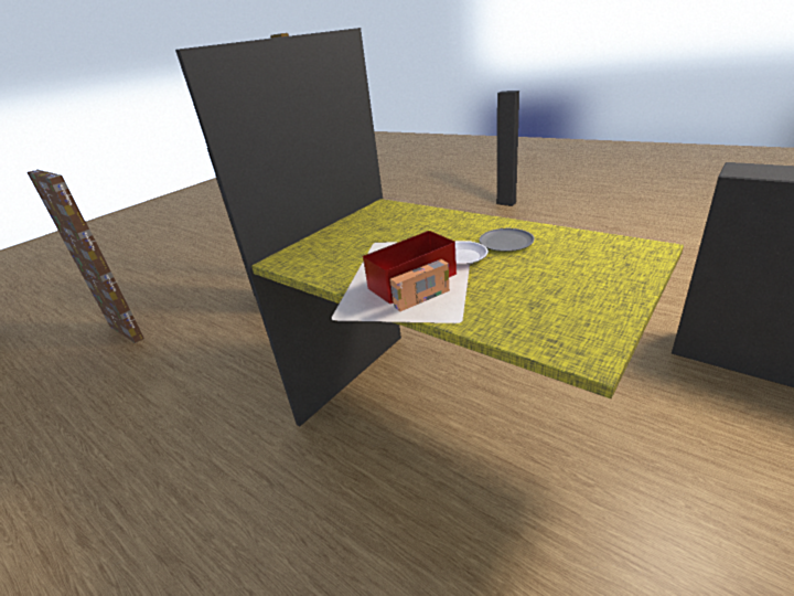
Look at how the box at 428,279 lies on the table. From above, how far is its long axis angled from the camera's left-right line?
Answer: approx. 31 degrees
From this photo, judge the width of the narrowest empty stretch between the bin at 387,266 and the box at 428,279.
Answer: approx. 0.018 m
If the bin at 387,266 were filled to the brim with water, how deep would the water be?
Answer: approx. 0.093 m
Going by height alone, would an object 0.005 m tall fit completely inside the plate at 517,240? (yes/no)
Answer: yes
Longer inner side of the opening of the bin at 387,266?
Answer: approx. 0.217 m
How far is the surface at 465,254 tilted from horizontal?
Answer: approx. 1 degree
